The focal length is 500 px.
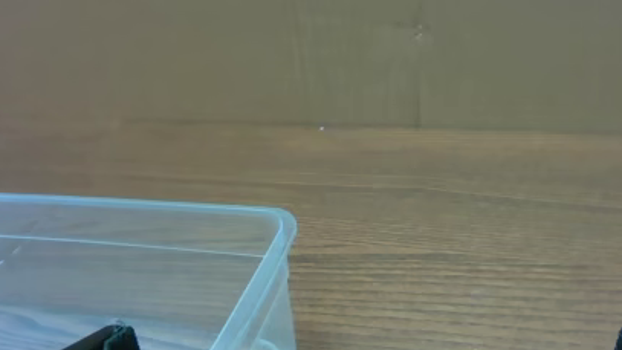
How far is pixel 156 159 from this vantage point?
637 millimetres

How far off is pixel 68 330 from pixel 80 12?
493mm

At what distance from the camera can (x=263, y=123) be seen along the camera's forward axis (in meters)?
0.702

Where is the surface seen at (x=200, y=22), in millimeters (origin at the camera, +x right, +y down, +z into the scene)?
(-140, -198, 660)

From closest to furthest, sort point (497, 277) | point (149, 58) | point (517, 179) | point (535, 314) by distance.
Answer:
point (535, 314), point (497, 277), point (517, 179), point (149, 58)

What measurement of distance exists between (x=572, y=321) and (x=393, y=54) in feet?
1.241

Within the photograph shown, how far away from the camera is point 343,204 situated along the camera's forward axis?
488 millimetres

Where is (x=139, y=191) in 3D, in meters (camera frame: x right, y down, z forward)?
(-0.183, 0.018, 0.562)

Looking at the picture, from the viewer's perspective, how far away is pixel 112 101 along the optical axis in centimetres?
77.5

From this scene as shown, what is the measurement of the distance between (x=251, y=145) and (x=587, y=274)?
0.415 metres

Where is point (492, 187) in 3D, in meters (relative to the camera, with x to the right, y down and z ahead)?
(0.182, 0.012, 0.478)

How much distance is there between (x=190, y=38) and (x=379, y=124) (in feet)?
0.903

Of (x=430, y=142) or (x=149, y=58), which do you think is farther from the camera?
(x=149, y=58)

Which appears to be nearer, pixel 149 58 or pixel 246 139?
pixel 246 139

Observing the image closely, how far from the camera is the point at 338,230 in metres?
0.449

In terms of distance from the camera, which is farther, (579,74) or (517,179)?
(579,74)

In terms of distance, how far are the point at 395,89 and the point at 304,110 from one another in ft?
0.421

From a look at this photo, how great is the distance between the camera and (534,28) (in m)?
0.524

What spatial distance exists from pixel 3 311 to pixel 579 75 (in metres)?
0.595

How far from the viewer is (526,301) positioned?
1.107ft

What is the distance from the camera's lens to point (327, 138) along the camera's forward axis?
24.94 inches

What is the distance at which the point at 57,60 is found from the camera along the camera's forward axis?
2.523ft

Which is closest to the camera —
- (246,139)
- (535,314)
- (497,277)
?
(535,314)
